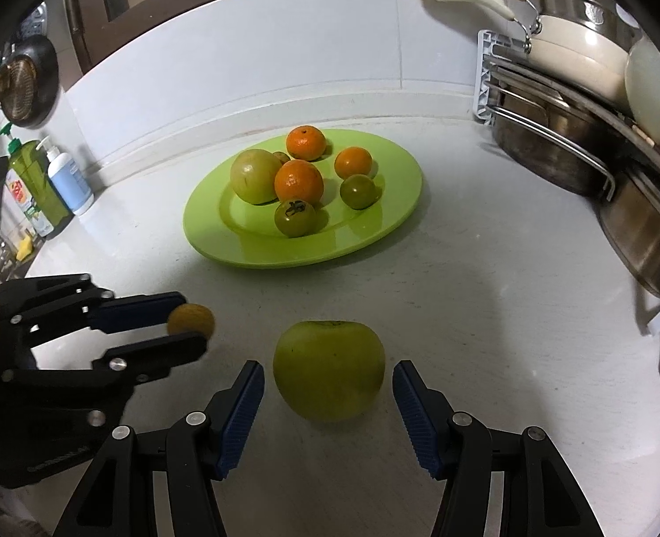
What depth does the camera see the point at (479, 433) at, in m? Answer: The depth is 0.062 meters.
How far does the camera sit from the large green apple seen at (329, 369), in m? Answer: Its depth is about 0.097 meters.
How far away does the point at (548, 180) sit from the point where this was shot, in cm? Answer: About 24.2 centimeters.
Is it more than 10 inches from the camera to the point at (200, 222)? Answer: no
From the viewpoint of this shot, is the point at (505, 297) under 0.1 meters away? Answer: no
